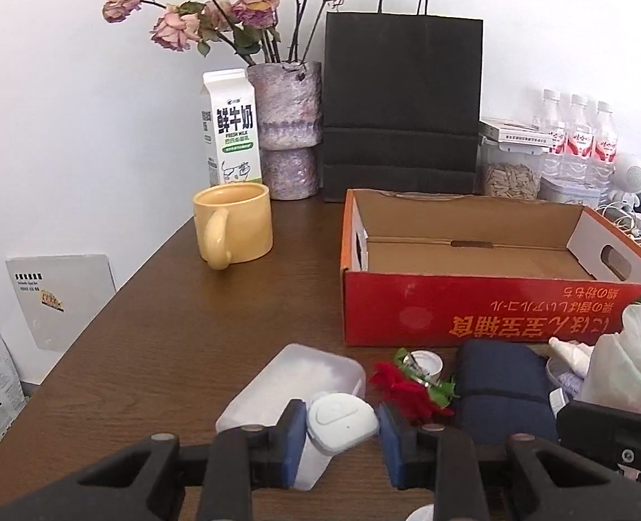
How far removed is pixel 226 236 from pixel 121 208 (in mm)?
555

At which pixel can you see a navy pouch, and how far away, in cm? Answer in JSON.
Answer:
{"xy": [503, 396], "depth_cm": 23.6}

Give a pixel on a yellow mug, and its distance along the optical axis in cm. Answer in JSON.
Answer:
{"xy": [236, 227], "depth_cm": 47.1}

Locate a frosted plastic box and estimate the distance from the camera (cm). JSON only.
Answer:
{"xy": [280, 378], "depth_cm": 24.8}

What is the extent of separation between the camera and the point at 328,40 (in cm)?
60.0

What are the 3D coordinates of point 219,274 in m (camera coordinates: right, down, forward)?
(-0.117, 0.015, 0.473)

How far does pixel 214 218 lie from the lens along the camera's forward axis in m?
0.443

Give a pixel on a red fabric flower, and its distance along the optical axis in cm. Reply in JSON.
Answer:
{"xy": [407, 390], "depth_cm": 23.6}

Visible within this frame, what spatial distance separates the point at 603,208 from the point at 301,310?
2.121 ft

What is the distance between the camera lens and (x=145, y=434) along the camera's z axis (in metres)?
0.255

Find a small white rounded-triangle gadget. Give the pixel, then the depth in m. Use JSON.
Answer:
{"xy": [341, 424], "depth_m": 0.137}

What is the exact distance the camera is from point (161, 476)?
73 millimetres

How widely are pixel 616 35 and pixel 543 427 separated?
2.705 feet

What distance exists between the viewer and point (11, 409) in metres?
1.109

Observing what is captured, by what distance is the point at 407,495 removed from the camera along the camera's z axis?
0.208 metres

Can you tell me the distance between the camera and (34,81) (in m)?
0.765

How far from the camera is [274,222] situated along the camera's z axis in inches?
24.56

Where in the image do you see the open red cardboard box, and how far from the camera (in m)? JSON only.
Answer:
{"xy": [506, 316], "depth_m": 0.310}

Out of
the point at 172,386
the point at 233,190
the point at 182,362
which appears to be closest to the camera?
the point at 172,386

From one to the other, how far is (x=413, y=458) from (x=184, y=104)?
830 mm

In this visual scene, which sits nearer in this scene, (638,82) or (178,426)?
(178,426)

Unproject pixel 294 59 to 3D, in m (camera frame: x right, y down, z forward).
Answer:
(-0.045, -0.326, 0.612)

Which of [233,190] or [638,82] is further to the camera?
[638,82]
